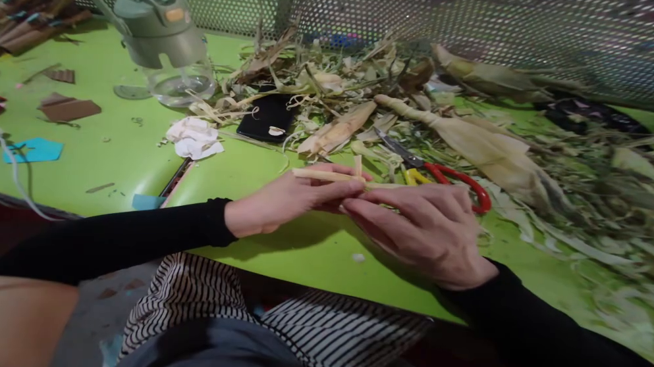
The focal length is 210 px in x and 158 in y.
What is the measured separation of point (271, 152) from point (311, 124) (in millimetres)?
100

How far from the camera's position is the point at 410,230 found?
0.194 meters

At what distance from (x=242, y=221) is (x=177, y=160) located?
172mm

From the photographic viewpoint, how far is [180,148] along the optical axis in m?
0.241

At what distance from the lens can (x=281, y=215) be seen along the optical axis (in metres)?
0.183

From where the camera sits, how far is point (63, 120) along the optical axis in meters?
0.200

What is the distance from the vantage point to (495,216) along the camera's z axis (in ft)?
1.282

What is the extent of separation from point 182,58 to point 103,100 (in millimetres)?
189

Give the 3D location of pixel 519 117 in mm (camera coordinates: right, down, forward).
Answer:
(350, -175, 562)

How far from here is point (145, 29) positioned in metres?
0.167

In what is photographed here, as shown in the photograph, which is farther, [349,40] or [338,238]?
[349,40]

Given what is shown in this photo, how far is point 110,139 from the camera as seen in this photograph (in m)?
0.218

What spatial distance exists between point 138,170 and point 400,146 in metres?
0.396

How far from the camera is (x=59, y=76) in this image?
0.225m

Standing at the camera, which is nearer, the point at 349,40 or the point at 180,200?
the point at 180,200

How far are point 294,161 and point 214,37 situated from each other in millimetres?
436

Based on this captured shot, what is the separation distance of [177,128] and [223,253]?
233 millimetres

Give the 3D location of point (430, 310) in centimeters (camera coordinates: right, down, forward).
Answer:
(9.7, 17.4, 28.3)

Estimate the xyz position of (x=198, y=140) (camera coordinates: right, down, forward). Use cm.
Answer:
(-18.0, -8.3, 26.0)

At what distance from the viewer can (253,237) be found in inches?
9.13
